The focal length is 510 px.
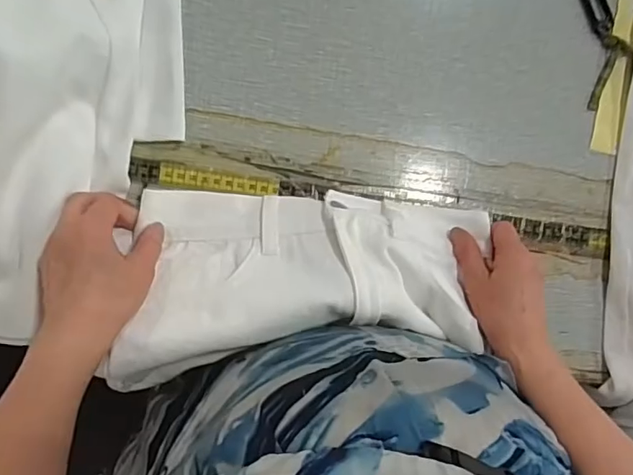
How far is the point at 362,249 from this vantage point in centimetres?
39.7

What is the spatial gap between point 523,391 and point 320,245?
7.63 inches

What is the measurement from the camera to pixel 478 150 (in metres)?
0.472

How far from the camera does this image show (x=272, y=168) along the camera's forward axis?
459mm

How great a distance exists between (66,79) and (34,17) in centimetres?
4.1

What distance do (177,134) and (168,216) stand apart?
2.75 inches

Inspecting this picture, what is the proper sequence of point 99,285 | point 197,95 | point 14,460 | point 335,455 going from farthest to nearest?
1. point 197,95
2. point 99,285
3. point 14,460
4. point 335,455

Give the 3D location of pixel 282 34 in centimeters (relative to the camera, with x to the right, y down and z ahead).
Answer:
(-2.7, -17.3, 46.5)

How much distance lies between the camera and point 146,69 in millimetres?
442

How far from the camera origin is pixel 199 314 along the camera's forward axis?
37.9 cm

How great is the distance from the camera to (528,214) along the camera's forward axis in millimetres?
473

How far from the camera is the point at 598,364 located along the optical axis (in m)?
0.470

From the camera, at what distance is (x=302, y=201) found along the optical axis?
1.458ft

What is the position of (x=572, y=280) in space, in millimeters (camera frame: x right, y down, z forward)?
(247, 42, 475)

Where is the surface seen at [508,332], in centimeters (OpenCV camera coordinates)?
(15.3, 7.5, 38.9)

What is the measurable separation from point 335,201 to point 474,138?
146 millimetres

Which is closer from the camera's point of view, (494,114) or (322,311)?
(322,311)

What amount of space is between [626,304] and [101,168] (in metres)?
0.479

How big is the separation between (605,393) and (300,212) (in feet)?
1.126

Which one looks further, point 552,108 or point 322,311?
point 552,108

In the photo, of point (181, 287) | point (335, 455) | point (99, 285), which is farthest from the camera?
point (181, 287)

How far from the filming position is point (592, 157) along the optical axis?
1.575 ft

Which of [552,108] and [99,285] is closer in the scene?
[99,285]
